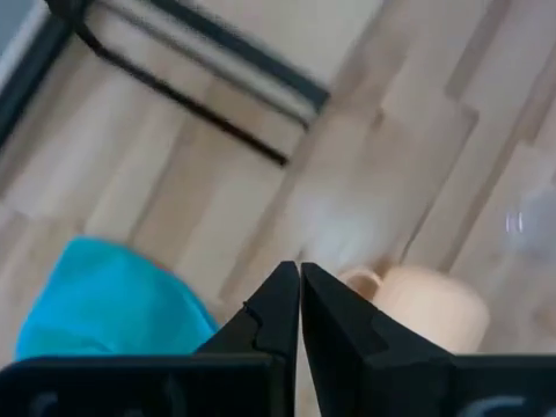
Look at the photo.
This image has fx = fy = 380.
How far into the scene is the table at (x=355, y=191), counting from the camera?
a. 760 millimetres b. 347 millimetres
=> b
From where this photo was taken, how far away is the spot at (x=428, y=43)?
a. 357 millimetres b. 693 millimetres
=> a
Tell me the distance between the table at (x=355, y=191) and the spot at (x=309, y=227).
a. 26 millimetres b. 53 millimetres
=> b
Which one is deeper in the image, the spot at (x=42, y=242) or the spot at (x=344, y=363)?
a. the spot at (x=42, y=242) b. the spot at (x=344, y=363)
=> a
